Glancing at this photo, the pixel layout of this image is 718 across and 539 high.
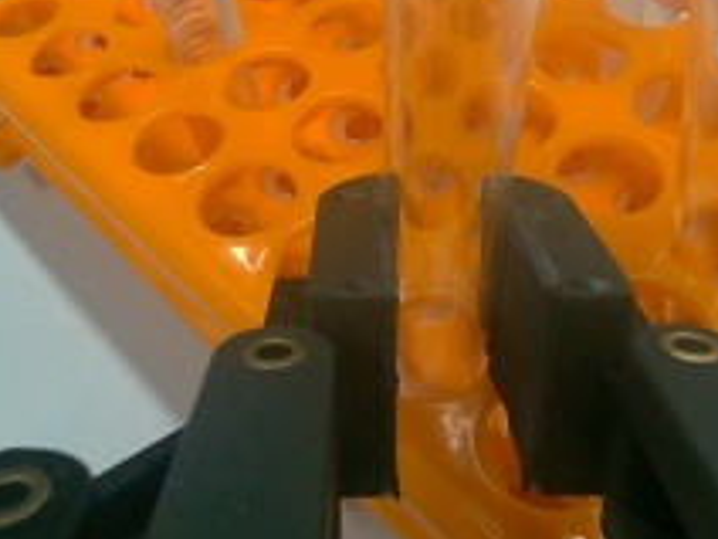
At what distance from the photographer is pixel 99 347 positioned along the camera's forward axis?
0.178 meters

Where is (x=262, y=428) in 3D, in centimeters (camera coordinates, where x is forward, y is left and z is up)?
(6.5, 0.8, -1.4)

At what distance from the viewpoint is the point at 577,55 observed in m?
0.146

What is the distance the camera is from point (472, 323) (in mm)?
95

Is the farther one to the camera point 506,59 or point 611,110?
point 611,110

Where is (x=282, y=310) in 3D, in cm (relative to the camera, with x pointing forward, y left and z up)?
(9.4, 1.0, -0.5)

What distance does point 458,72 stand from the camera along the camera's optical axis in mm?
74

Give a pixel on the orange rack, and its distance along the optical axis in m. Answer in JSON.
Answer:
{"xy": [177, 147], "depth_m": 0.148}

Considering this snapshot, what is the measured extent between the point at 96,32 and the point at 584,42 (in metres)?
0.108

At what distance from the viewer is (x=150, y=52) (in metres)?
0.160

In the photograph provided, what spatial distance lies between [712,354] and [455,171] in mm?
33

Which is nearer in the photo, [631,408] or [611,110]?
[631,408]

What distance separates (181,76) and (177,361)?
64mm

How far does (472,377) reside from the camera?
99mm

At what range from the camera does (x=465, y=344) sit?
0.096 metres

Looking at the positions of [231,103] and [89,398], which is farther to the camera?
[89,398]

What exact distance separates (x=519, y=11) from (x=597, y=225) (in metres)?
0.057

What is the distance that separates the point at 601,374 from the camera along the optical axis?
80mm
